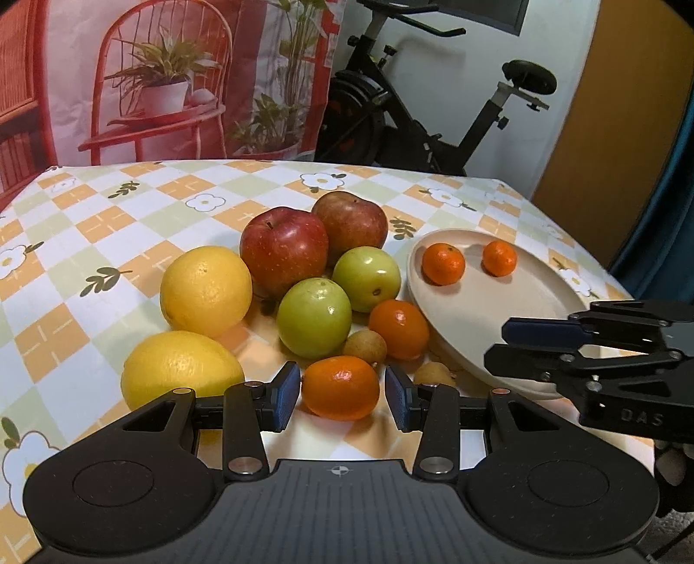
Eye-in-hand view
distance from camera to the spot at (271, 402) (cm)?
It's 10.5 cm away.
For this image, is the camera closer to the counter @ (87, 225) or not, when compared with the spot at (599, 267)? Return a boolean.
true
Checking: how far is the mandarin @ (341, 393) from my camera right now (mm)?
The camera is 148 mm from the mandarin @ (341, 393).
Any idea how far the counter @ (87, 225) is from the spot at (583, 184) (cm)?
Looks like 101.9 cm.
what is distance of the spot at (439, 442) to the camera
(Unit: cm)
The depth is 6.8 cm.
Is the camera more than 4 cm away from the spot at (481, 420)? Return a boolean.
true
